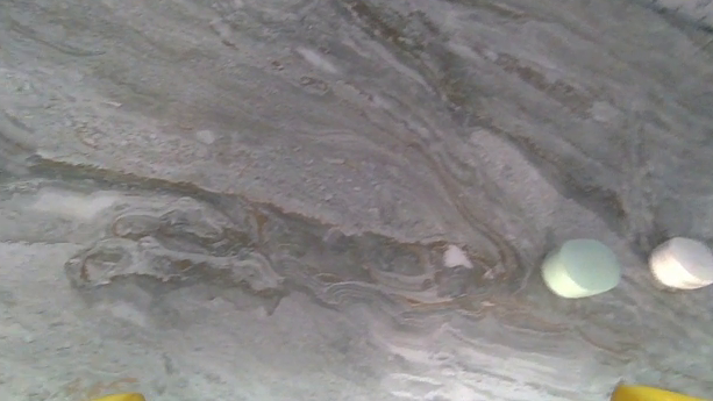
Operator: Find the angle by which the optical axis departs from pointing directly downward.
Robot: 38°
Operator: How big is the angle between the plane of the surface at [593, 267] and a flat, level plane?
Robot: 3°
